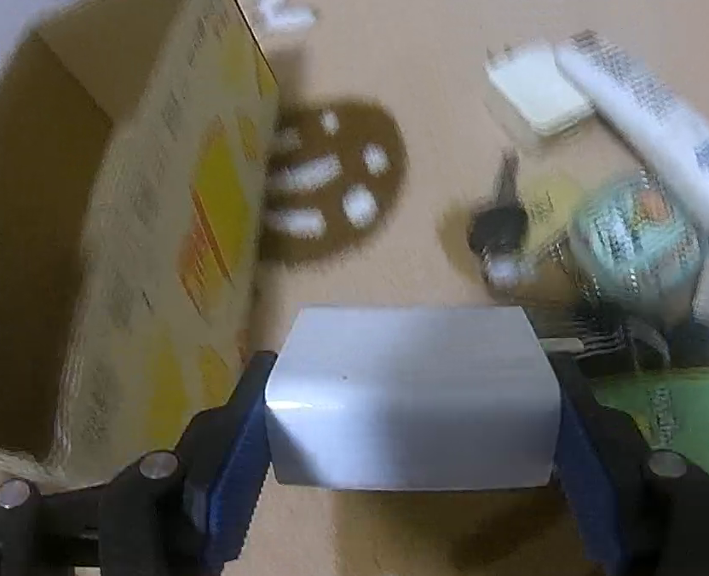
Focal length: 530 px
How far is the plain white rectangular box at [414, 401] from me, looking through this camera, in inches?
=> 3.9 inches
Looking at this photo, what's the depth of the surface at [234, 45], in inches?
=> 9.6 inches
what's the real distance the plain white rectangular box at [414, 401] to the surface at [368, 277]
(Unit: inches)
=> 5.6 inches
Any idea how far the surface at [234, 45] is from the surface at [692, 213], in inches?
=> 9.1 inches
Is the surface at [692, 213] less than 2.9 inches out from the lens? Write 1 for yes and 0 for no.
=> 0
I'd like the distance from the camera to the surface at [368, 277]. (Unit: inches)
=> 9.4 inches
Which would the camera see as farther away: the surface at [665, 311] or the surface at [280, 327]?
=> the surface at [280, 327]
